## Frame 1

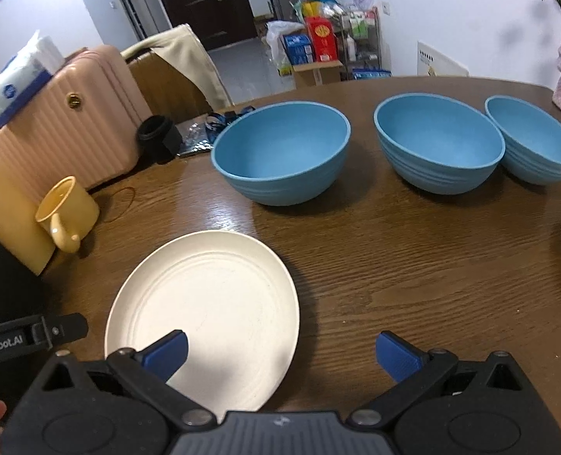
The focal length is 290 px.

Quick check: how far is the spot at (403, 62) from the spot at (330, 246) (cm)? ~165.1 cm
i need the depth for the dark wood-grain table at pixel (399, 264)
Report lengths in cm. That's 25.2 cm.
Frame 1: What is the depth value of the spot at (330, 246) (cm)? That's 28.1 cm.
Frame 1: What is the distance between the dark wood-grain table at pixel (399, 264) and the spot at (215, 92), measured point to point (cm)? approx 58.8 cm
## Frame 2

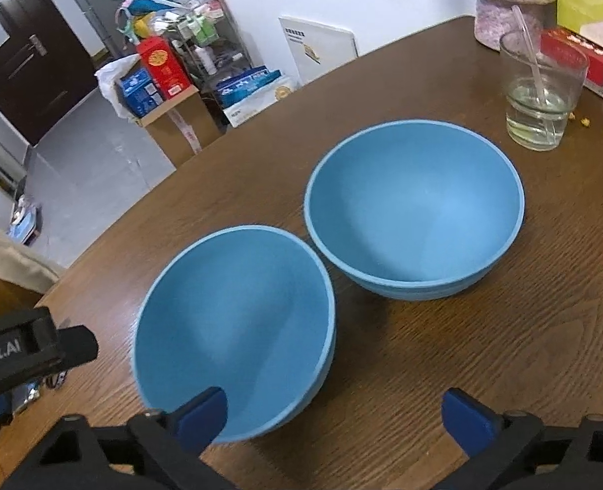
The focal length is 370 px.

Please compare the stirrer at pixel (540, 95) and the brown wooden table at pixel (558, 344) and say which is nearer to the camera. That would be the brown wooden table.
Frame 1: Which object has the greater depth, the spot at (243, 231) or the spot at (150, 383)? The spot at (243, 231) is farther.
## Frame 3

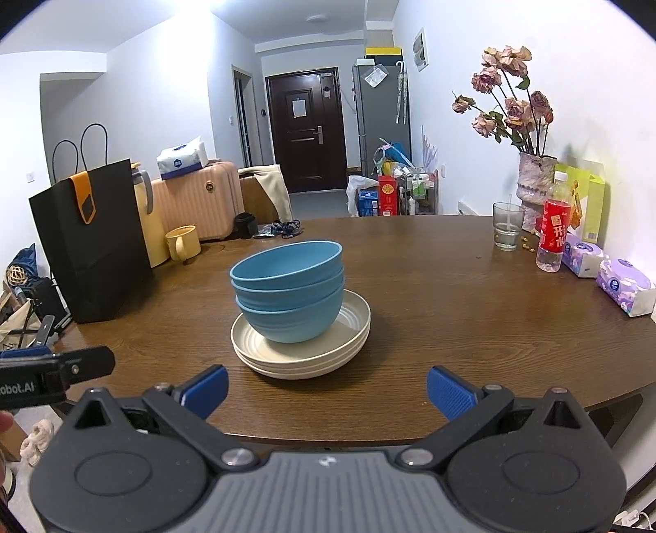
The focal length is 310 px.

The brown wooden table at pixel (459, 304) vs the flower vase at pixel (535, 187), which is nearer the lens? It looks like the brown wooden table is nearer.
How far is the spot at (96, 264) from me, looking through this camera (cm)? Roughly 52.4 cm from the viewpoint.
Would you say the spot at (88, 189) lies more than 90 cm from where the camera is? nope
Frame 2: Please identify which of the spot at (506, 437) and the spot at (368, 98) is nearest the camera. I'd say the spot at (506, 437).
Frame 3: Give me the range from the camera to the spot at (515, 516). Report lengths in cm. The depth is 3.5 cm.
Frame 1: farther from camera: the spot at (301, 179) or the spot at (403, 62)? The spot at (403, 62) sits farther back.
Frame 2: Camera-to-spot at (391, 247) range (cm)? It's about 29.5 cm away.
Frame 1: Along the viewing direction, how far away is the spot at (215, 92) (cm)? It's 63.3 cm away.
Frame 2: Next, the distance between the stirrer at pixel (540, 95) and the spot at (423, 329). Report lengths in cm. Just about 23.5 cm.
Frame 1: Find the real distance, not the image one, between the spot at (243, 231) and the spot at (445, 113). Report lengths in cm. About 29.0 cm.
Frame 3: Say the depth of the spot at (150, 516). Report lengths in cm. Estimated at 3.5 cm.
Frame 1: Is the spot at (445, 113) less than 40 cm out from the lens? yep
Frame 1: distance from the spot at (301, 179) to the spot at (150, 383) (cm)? Approximately 21.6 cm.
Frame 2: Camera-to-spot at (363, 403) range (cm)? It's roughly 23.6 cm from the lens.
